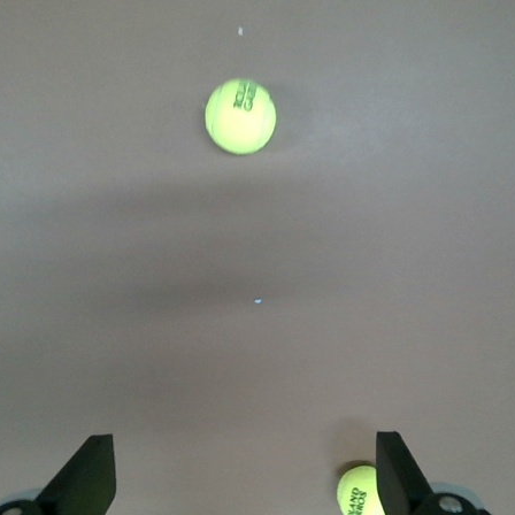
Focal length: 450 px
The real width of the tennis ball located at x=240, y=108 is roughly 6.5cm.
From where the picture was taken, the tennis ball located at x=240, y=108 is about 40.0cm away.
